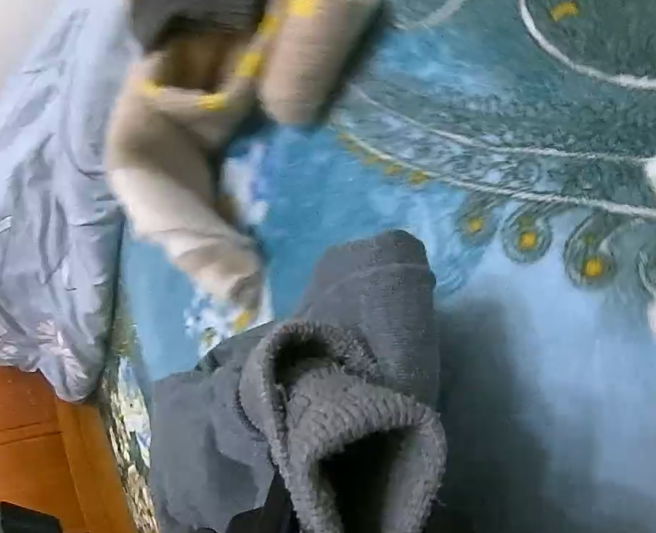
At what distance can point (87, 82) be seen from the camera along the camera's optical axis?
19.06 inches

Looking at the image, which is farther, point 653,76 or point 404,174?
point 404,174

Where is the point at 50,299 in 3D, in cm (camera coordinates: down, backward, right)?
(3.9, -73.1, -52.5)

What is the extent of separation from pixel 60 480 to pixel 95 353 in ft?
1.296

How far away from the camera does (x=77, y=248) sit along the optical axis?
24.19 inches

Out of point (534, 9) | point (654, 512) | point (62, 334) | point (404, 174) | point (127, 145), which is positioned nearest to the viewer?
point (654, 512)

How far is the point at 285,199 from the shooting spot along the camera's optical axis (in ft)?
0.871

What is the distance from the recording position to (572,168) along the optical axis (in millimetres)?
132

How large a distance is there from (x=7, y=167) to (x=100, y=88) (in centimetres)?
41.6

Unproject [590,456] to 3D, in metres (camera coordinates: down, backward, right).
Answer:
(0.060, -0.122, 0.089)

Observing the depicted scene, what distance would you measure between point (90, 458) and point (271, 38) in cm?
101.5

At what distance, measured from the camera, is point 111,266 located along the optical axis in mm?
632

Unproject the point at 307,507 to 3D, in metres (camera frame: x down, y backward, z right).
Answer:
(0.048, -0.081, -0.005)

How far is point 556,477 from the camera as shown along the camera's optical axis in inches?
5.16

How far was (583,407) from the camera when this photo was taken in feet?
0.414

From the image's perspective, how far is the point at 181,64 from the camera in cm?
26.5

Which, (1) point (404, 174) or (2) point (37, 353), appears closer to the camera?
(1) point (404, 174)

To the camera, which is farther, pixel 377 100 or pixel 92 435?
pixel 92 435

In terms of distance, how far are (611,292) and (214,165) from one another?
293 millimetres

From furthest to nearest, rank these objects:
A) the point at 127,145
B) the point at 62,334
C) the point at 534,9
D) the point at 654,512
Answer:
the point at 62,334
the point at 127,145
the point at 534,9
the point at 654,512

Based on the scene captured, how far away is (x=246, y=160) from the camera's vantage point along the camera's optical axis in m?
0.301

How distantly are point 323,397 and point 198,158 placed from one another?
0.862ft

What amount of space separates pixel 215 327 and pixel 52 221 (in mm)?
504
